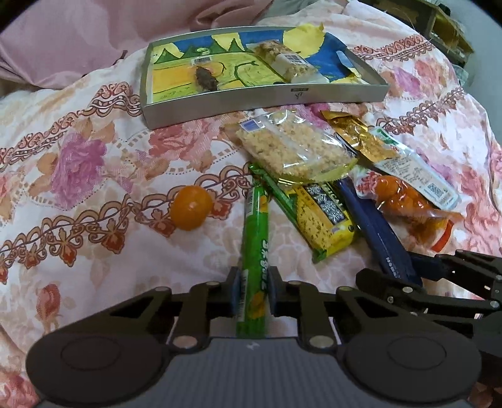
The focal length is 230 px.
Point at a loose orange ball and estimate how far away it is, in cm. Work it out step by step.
Location: (191, 207)
Endpoints: (177, 227), (203, 188)
Size in the image = sqrt((203 - 177)**2 + (227 - 188)**2) = 47 px
Actual size ~ 3.6 cm
Depth = focal length * actual size / size in the image = 230 * 3.6 / 47 = 17.6 cm
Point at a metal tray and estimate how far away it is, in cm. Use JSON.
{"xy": [314, 97], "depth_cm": 27.0}
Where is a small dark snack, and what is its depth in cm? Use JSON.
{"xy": [205, 78], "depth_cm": 28.3}
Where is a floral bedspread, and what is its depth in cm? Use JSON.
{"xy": [94, 188], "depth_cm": 17.9}
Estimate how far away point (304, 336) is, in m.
0.062
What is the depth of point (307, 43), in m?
0.376
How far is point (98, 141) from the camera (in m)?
0.201
